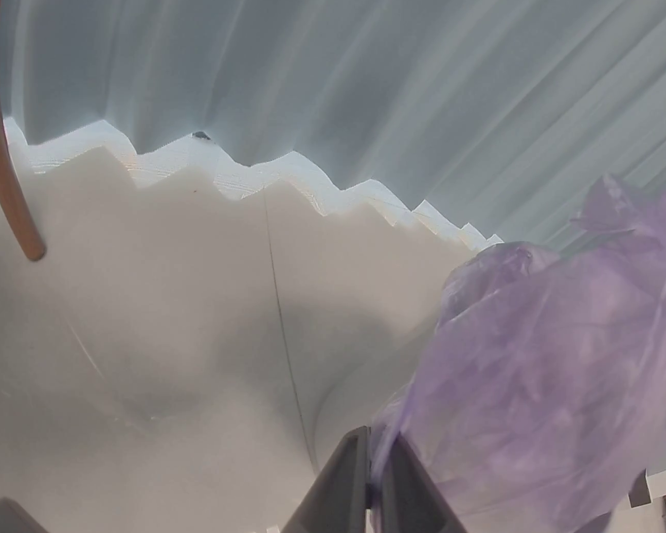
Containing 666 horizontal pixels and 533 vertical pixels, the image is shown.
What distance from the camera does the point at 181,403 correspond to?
9.05 inches

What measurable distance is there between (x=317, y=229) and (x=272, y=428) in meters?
0.342

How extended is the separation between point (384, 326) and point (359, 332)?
0.053m

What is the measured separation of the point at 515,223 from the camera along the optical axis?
0.834 metres

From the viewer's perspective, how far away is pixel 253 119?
40.1 centimetres

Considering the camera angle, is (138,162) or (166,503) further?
(138,162)

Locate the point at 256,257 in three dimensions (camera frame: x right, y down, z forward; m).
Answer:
(-0.114, -0.014, 0.393)

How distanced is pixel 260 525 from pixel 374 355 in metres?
0.260

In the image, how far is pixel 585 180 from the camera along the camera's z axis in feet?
2.220

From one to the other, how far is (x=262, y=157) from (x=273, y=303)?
278 mm

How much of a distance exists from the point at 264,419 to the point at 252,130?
16.49 inches

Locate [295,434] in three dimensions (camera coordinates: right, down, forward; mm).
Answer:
(-45, 182, 258)

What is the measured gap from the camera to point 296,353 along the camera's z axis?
32.4 centimetres

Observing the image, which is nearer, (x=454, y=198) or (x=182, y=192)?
(x=182, y=192)

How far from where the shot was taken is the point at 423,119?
0.525 m

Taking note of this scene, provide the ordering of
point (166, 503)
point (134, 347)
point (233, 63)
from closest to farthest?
1. point (166, 503)
2. point (134, 347)
3. point (233, 63)

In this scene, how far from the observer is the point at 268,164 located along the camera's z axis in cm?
55.2

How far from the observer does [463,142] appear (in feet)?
1.715

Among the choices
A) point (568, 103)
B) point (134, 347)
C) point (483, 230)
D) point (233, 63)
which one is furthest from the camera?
point (483, 230)

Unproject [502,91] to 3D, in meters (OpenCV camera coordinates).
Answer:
(0.331, -0.368, 0.425)

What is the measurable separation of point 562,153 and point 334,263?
74.8 cm

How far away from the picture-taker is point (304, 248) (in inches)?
17.67

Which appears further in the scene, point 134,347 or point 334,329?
point 334,329
